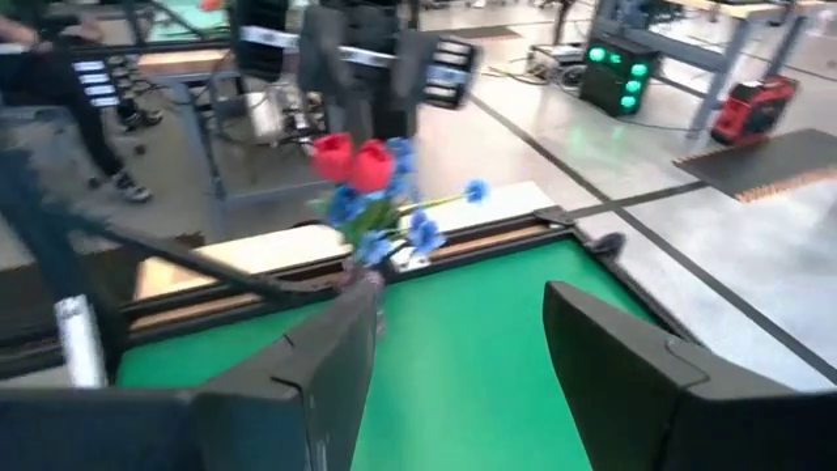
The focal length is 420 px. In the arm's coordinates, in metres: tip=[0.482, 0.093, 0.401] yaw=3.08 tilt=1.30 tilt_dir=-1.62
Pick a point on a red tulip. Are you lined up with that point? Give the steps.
Red tulip: pixel (373, 168)
Where the gripper would land if lowered vertically: below the picture
Error right in the picture ~ -0.045 m
Error up in the picture ~ 0.198 m
Picture right, in the arm's axes = (cos(yaw), sin(yaw)) = (cos(3.08), sin(3.08)) = (-0.998, 0.062)
Picture up, in the arm's axes = (-sin(yaw), cos(yaw)) = (-0.062, -0.998)
Move = error right * picture right + error up * picture up = -0.045 * (-0.998, 0.062) + 0.198 * (-0.062, -0.998) = (0.033, -0.200) m
Target = tip + move = (0.482, 0.093) + (0.033, -0.200) = (0.515, -0.107) m
Length of the move = sqrt(0.033**2 + (-0.200)**2) = 0.203 m
Lined up (within 0.02 m)? 0.203 >= 0.02, so no
